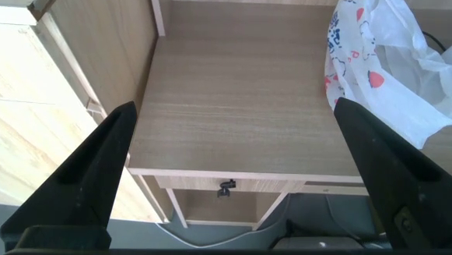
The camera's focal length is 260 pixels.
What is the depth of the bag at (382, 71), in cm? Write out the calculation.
True span ≈ 27.8 cm
Opposite edges: (335, 10), (431, 134)
Apparent span = √((431 − 335)² + (134 − 10)²) = 157 px
Depth = focal length × true span ÷ apparent span = 260 × 27.8 ÷ 157 = 46.0 cm
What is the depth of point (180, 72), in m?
0.517
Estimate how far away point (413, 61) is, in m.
0.501
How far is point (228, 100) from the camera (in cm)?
48.0
